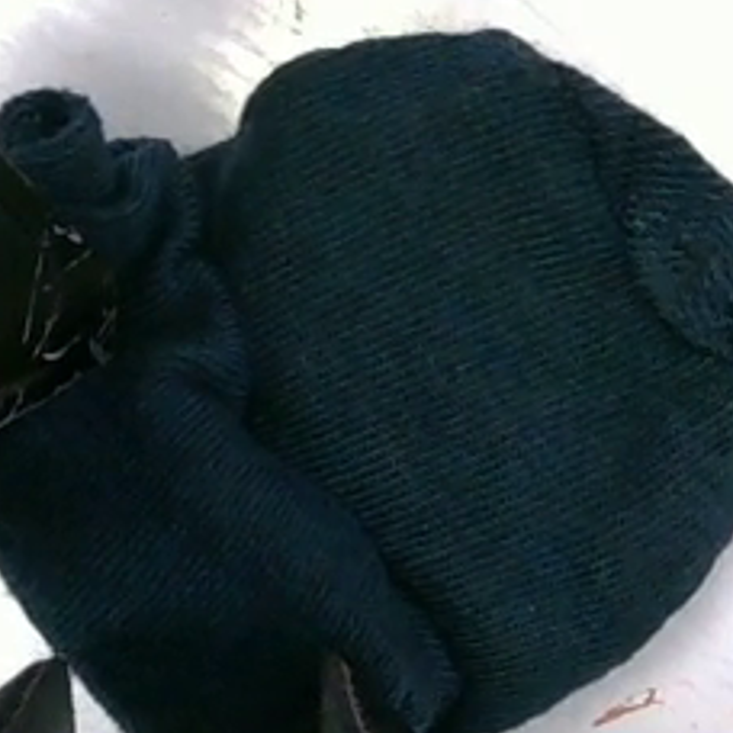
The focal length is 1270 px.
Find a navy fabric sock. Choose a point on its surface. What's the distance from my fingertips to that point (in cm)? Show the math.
Where the fingertips would meet: pixel (189, 700), depth ≈ 14.9 cm
Navy fabric sock: pixel (425, 419), depth ≈ 14.9 cm
Forward = object depth - fingertip depth = 14.9 - 14.9 = 0.0 cm
Right of the fingertips ≈ 2.8 cm
Down from the fingertips ≈ -3.3 cm
Straight-line distance = √(forward² + right² + down²) = √(0.0² + 2.8² + (-3.3)²) = 4.3 cm
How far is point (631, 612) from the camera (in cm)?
15.1
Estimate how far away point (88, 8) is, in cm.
16.3
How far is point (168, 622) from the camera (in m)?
0.15
